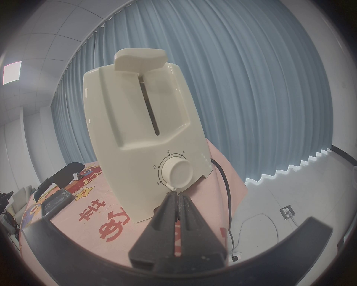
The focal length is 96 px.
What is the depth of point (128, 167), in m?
0.075
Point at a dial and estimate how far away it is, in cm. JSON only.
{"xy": [176, 173], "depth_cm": 8.4}
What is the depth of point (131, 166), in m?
0.076
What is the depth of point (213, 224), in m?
0.067
